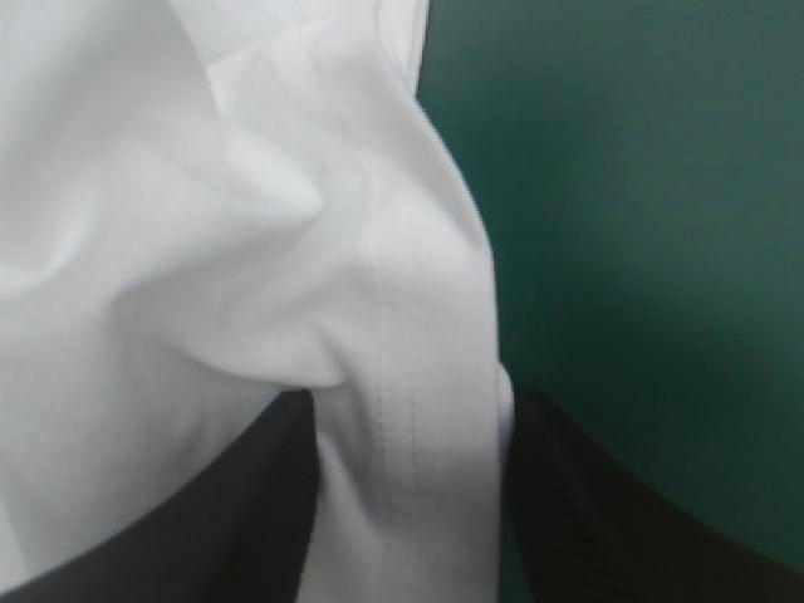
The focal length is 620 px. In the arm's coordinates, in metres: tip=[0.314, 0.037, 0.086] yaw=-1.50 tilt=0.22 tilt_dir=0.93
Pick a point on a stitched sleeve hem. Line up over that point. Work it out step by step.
Stitched sleeve hem: pixel (402, 377)
Where the gripper would land: (407, 435)
Offset right in the picture: about 0.000 m
Offset up in the picture: about 0.013 m
Picture right, in the arm's axes = (cos(yaw), sin(yaw)) = (cos(-1.50), sin(-1.50)) = (0.071, -0.997)
Picture up, in the arm's axes = (-sin(yaw), cos(yaw)) = (0.997, 0.071)
Move = offset right * picture right + offset up * picture up = 0.000 * (0.071, -0.997) + 0.013 * (0.997, 0.071) = (0.013, 0.001) m
Target = tip + move = (0.314, 0.037) + (0.013, 0.001) = (0.327, 0.038) m
Distance to move = sqrt(0.013^2 + 0.001^2) = 0.013 m
Lined up already (within 0.02 m)? 0.013 < 0.02, so yes
